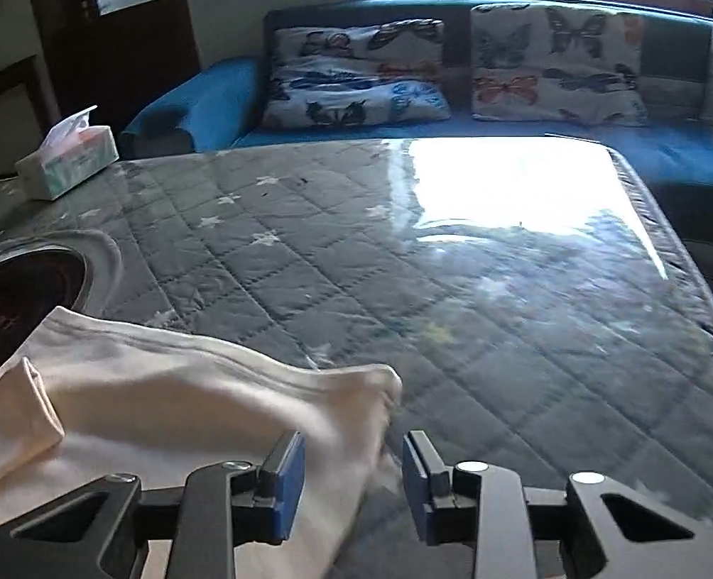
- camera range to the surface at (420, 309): 34.5 centimetres
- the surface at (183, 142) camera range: 136.1 centimetres
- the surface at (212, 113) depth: 146.9 centimetres
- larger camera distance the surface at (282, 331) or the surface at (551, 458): the surface at (282, 331)
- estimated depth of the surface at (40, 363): 33.0 centimetres
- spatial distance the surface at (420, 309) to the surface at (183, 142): 121.4 centimetres
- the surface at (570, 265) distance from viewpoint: 36.8 centimetres
